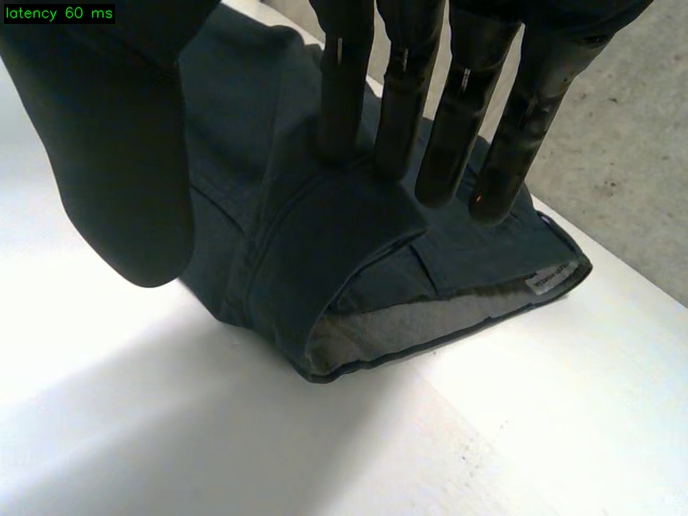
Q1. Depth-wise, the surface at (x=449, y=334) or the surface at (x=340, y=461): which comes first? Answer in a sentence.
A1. The nearer to the camera, of the surface at (x=449, y=334) and the surface at (x=340, y=461), is the surface at (x=340, y=461).

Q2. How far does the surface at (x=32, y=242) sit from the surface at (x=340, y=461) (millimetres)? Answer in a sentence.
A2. The Euclidean distance from the surface at (x=340, y=461) to the surface at (x=32, y=242) measures 158mm.

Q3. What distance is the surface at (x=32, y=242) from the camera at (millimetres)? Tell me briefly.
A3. The surface at (x=32, y=242) appears at a camera distance of 180mm.

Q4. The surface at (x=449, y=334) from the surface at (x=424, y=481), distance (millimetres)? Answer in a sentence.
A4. The distance from the surface at (x=449, y=334) to the surface at (x=424, y=481) is 99mm.

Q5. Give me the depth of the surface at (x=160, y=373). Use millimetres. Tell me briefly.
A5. The depth of the surface at (x=160, y=373) is 161mm.

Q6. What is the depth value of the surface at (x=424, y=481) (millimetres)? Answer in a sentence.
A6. In this image, the depth of the surface at (x=424, y=481) is roughly 173mm.

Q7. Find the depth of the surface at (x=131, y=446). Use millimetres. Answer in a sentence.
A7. In this image, the depth of the surface at (x=131, y=446) is roughly 140mm.

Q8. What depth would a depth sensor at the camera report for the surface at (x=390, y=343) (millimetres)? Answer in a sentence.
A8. From the viewpoint of this photo, the surface at (x=390, y=343) is 224mm away.

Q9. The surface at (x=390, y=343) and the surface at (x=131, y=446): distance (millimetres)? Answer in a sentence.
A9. From the surface at (x=390, y=343) to the surface at (x=131, y=446) it is 129mm.

